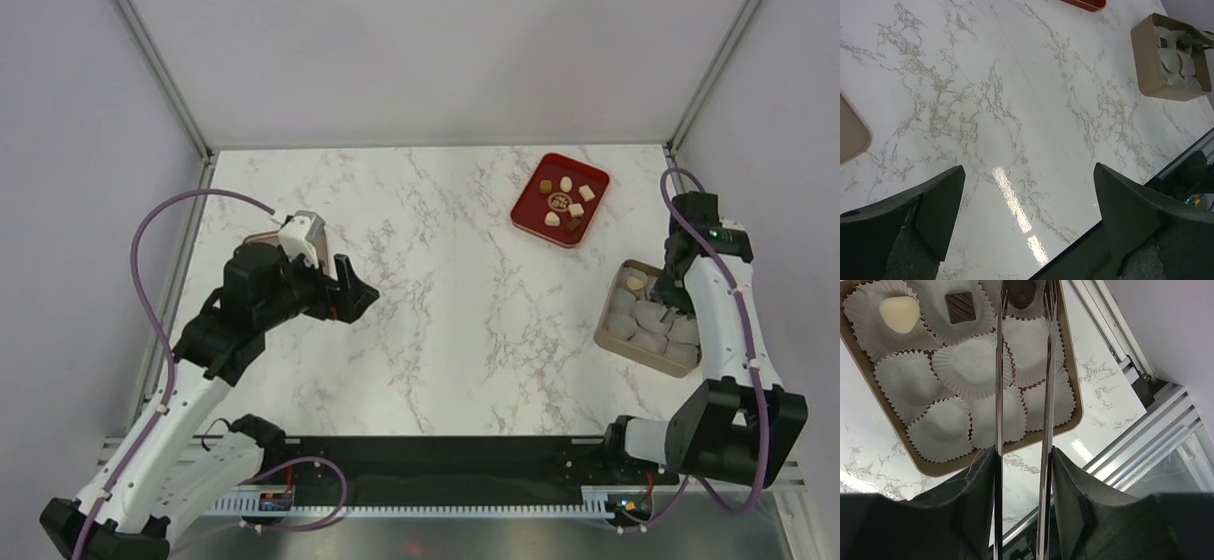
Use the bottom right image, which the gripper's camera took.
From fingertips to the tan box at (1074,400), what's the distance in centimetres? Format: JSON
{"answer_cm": 13.6}

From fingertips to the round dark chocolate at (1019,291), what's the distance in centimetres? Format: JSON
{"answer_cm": 16.4}

